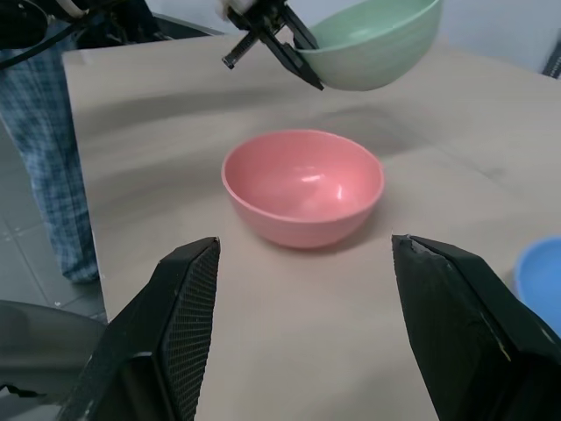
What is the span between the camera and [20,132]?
0.804m

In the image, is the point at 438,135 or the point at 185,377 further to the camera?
the point at 438,135

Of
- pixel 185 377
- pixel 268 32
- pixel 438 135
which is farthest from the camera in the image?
pixel 438 135

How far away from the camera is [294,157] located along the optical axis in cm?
32.8

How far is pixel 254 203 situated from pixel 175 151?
0.144m

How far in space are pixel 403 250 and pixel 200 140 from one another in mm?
355

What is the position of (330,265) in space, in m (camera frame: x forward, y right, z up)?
(0.271, 0.044, -0.043)

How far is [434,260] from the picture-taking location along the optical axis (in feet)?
0.249

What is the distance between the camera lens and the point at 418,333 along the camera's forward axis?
8.3 cm

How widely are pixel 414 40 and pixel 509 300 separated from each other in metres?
0.283

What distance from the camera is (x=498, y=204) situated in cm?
33.8

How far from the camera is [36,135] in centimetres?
81.3

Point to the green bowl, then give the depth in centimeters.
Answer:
(378, 45), 28.4 centimeters

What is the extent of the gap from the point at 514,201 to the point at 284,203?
0.770 feet

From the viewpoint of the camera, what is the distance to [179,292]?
0.067m

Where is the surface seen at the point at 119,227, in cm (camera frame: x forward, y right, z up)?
(30.3, -13.7, -1.5)

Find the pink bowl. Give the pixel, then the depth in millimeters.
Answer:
[302,184], 339 millimeters

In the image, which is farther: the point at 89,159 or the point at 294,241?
the point at 89,159

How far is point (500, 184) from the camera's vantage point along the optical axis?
364 millimetres
